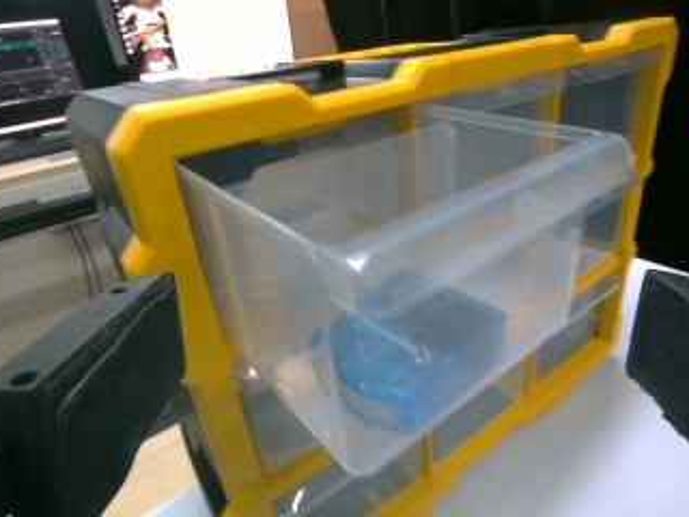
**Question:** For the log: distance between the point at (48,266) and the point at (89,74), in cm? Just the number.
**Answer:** 63.2

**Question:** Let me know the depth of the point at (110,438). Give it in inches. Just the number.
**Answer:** 2.8

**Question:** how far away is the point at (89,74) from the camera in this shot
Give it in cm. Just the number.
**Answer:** 146.7

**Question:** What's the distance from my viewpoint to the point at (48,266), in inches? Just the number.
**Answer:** 49.3

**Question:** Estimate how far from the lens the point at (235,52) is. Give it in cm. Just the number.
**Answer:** 160.9

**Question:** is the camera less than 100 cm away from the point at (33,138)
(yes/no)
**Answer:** no

